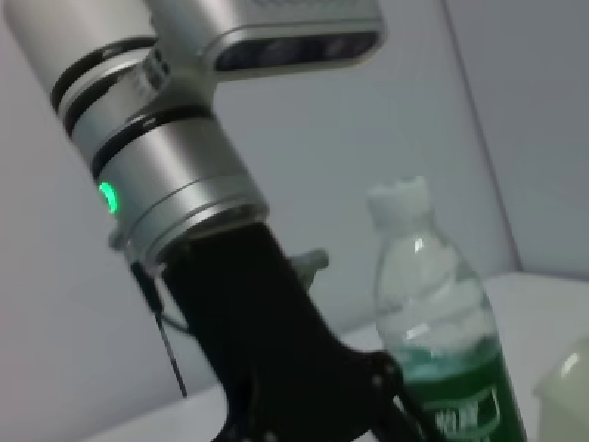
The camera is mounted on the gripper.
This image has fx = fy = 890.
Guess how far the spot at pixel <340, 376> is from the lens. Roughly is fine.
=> 34 centimeters
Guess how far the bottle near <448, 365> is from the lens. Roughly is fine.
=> 43 centimeters
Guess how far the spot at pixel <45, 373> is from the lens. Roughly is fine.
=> 82 centimeters
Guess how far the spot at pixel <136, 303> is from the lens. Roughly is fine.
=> 85 centimeters
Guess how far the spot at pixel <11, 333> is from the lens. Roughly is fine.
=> 80 centimeters
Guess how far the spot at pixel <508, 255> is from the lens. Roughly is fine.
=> 94 centimeters
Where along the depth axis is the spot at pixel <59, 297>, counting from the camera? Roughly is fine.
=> 82 centimeters
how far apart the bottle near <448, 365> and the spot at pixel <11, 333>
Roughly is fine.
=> 49 centimeters
